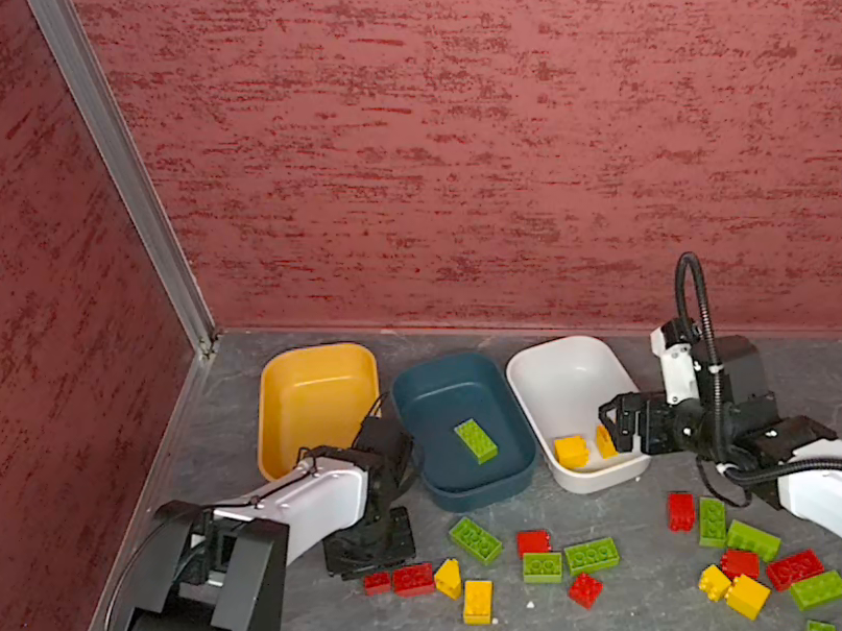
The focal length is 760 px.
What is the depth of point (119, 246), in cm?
104.1
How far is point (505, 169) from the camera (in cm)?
103.2
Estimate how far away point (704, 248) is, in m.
1.14
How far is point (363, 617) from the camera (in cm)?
93.0
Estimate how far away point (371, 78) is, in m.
0.93
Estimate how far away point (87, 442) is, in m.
0.96
